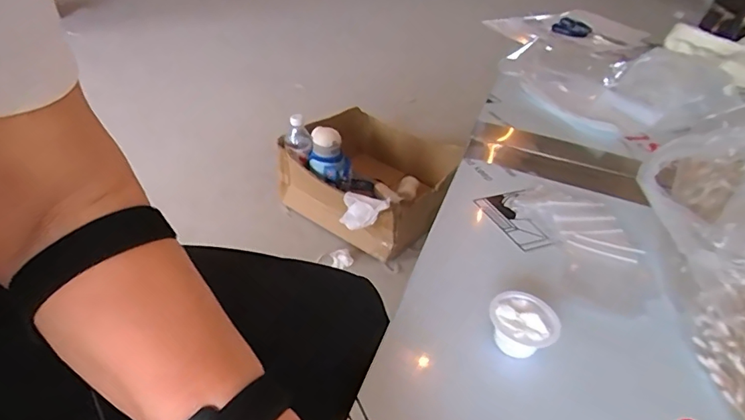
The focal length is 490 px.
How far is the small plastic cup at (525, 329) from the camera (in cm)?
39.2
